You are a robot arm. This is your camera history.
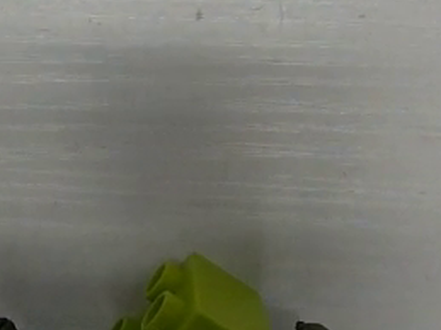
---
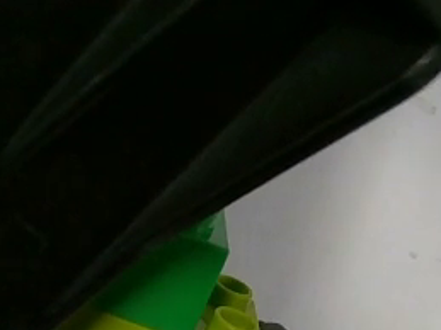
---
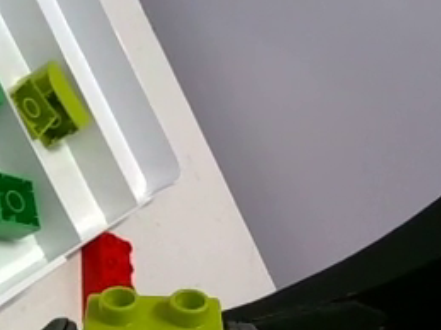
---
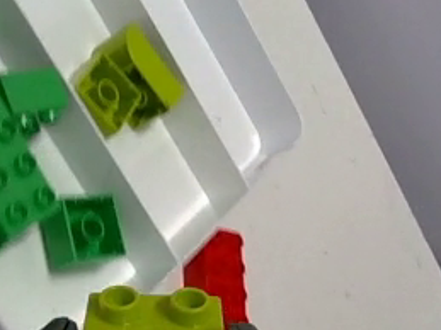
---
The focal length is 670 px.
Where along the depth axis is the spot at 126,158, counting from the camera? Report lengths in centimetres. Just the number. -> 37.5
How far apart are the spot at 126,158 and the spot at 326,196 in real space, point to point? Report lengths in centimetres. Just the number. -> 19.8
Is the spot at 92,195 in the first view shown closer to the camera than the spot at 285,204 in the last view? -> yes
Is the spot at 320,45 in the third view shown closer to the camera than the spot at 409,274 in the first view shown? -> no
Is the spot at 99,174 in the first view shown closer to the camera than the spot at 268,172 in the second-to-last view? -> yes
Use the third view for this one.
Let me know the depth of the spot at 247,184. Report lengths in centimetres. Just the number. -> 76.1
